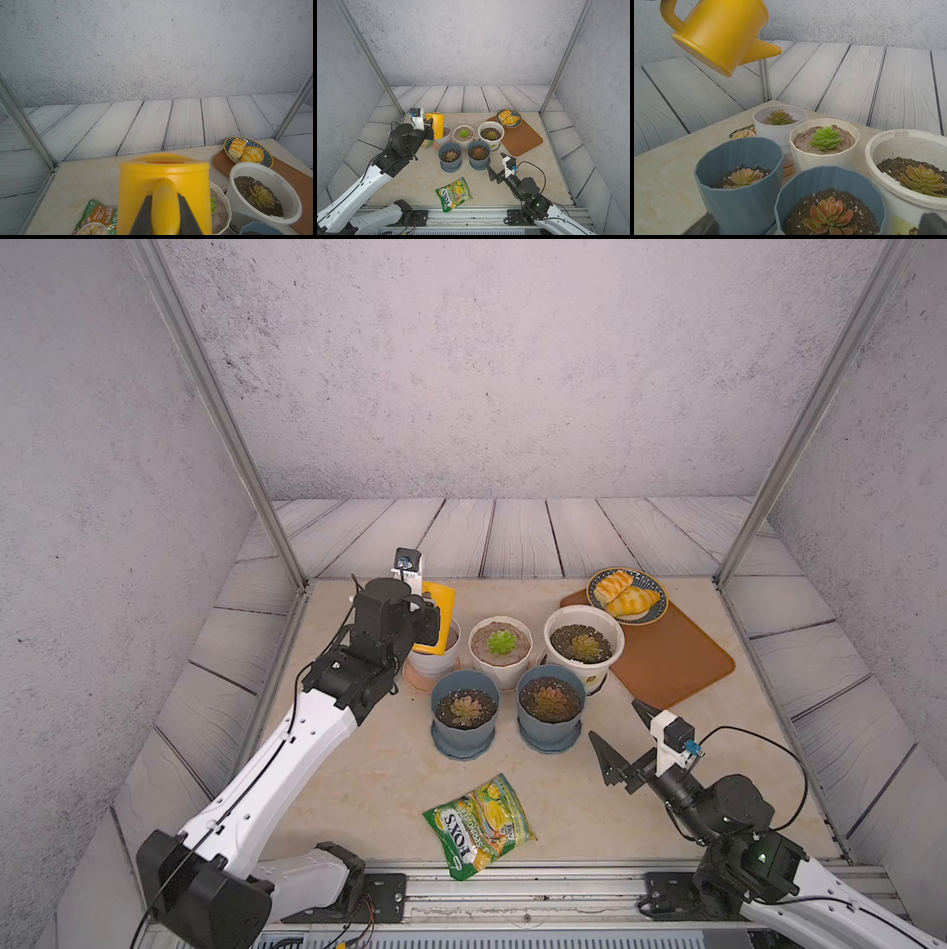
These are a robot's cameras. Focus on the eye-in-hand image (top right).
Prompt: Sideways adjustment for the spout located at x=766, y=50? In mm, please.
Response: Around 97 millimeters to the left.

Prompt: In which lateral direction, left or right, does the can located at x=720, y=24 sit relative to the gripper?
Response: Left!

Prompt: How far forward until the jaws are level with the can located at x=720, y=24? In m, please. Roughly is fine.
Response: Around 0.24 meters to go.

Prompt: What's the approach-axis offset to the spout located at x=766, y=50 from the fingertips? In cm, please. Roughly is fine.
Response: Something like 30 centimeters.

